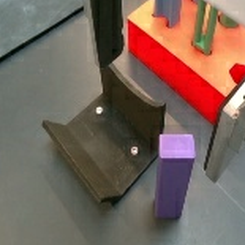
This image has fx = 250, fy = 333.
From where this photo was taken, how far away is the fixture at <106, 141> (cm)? Close to 34.6 centimetres.
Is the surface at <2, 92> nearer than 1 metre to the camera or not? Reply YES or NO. YES.
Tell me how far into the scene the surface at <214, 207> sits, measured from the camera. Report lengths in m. 0.294 metres, roughly.
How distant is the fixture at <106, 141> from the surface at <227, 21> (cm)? About 23.4 centimetres apart.
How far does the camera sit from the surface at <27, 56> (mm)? It's about 455 millimetres away.
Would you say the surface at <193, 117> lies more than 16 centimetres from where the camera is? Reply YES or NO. YES.
